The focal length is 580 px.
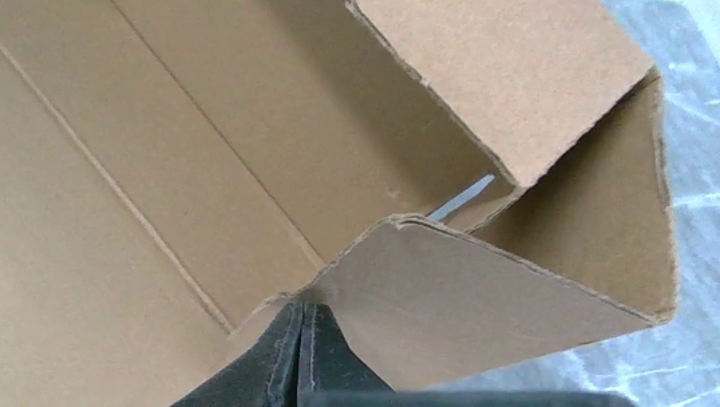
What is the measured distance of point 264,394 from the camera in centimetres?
8.4

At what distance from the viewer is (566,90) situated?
128mm

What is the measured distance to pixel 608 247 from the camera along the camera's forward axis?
13.3 centimetres

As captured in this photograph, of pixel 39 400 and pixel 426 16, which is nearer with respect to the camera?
pixel 426 16

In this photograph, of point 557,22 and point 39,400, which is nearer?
point 557,22

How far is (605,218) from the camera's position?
5.40 inches

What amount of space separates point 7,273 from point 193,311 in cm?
8.0

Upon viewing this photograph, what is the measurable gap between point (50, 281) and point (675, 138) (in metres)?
0.378

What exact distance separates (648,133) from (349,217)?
14.0 centimetres

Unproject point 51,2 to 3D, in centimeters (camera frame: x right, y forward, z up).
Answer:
(-15.2, 28.3, 9.9)

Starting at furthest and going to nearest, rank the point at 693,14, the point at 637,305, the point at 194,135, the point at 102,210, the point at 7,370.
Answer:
1. the point at 693,14
2. the point at 194,135
3. the point at 102,210
4. the point at 7,370
5. the point at 637,305

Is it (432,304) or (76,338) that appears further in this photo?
(76,338)

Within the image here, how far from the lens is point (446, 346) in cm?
14.0

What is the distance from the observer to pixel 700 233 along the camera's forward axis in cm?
37.5

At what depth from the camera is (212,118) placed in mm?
288

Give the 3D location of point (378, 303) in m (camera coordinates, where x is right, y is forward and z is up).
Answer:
(0.004, 0.128, -0.022)

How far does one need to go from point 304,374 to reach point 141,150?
0.211 metres

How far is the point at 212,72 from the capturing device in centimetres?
26.9

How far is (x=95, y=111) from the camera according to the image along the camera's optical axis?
272 millimetres

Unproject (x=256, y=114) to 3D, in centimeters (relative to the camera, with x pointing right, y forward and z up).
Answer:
(-4.7, 26.1, 3.9)

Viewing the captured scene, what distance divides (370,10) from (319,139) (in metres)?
0.127

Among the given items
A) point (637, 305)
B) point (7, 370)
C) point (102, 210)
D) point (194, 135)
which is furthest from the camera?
point (194, 135)

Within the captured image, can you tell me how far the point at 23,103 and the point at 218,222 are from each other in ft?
0.342
